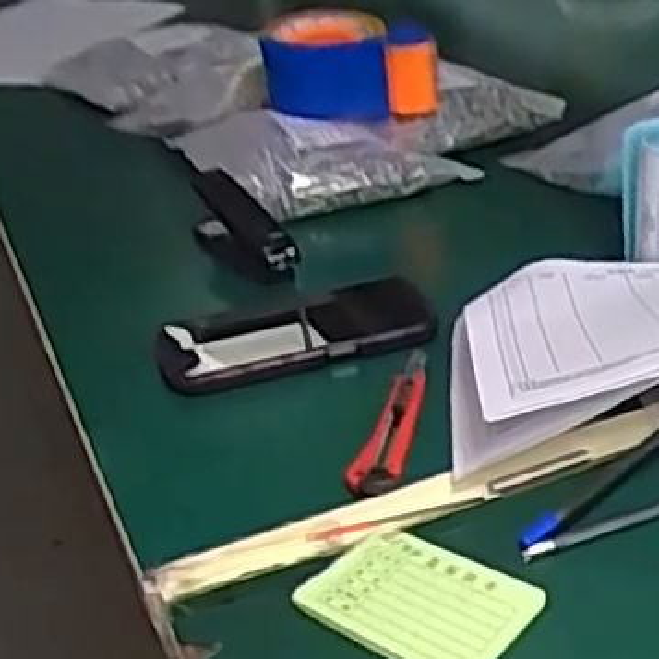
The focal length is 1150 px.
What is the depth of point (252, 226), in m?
0.796
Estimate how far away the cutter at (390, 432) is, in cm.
63.5
